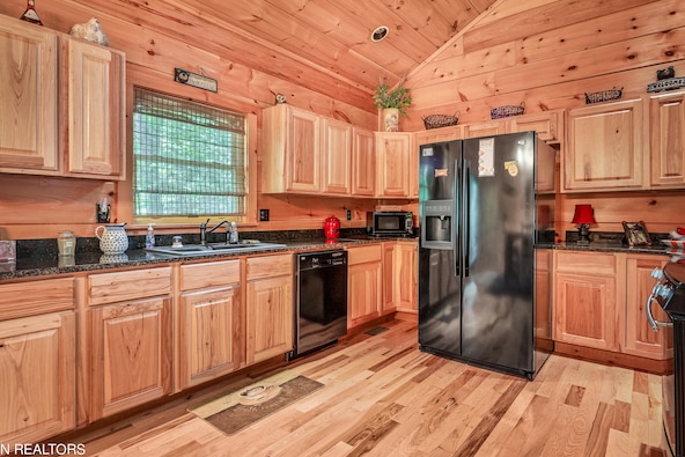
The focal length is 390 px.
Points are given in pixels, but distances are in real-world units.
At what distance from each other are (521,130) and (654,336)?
6.53 feet

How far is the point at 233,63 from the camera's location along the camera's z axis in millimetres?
3258

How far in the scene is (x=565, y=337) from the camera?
3.16 m

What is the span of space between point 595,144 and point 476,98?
1.43 meters

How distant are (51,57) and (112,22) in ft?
2.13

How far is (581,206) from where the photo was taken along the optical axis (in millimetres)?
3462

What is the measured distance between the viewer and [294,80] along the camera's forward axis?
3787 millimetres

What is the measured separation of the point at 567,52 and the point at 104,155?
13.2 ft

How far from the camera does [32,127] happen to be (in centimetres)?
201

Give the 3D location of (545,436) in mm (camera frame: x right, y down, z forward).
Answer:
(1087, 1113, 2044)

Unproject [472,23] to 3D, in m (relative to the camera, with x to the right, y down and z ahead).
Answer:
(1.46, -2.28, 4.25)

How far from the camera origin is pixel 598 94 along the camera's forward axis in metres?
3.28

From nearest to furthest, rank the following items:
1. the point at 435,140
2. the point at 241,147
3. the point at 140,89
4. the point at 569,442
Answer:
the point at 569,442
the point at 140,89
the point at 241,147
the point at 435,140

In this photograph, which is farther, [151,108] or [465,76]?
[465,76]

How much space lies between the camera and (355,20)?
3615mm

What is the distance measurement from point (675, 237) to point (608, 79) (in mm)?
1604

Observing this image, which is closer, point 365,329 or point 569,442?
point 569,442

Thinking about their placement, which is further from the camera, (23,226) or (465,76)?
(465,76)

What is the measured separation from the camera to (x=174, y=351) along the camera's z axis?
91.2 inches

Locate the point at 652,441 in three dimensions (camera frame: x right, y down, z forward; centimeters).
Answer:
(161, 110, 197)

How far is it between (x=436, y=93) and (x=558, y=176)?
5.77 feet

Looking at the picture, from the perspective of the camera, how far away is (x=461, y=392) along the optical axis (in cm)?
256

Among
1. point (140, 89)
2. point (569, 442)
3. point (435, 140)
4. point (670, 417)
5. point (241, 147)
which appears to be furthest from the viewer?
point (435, 140)
